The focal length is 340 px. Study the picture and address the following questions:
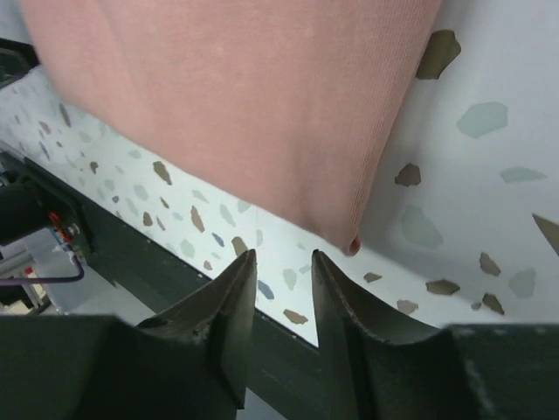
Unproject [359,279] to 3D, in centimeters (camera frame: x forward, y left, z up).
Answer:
(17.0, -3.6, -3.2)

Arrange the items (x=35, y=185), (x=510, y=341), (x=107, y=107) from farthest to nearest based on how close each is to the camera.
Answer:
(x=35, y=185) → (x=107, y=107) → (x=510, y=341)

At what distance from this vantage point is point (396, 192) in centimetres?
13.6

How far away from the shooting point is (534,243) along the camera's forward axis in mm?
113

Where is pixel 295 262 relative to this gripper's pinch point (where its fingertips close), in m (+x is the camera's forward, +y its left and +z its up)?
(0.046, -0.007, -0.009)

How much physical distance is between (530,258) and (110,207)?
330 millimetres

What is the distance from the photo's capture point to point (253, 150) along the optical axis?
0.138 meters

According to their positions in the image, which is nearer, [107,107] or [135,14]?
[135,14]

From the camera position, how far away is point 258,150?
0.446 feet

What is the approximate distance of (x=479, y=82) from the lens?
0.332 ft

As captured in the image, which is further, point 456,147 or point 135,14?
point 135,14

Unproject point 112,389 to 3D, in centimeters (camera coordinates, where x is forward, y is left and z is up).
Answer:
(3.2, 1.7, -1.7)

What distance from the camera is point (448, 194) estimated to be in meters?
0.123

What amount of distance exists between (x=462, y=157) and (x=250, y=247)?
13.5cm

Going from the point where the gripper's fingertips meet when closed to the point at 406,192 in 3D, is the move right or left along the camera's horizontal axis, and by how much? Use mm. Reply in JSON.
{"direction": "right", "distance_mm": 48}

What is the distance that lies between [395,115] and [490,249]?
0.062 meters

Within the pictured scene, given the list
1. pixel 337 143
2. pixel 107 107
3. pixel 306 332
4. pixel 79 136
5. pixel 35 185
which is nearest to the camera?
pixel 337 143

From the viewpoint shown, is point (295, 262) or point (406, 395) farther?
point (295, 262)

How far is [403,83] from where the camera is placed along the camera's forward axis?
0.098 meters

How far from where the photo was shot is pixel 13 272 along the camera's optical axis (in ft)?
2.272

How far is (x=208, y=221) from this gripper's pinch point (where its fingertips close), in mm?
97

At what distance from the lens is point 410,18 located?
0.291ft

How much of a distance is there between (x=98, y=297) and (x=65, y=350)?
554 millimetres

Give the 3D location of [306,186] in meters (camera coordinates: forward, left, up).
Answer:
(0.132, -0.008, 0.011)

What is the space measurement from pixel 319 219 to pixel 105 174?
23.7 cm

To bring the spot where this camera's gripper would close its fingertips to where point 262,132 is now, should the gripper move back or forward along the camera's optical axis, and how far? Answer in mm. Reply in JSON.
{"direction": "back", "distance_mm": 20}

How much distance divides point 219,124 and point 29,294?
1784 mm
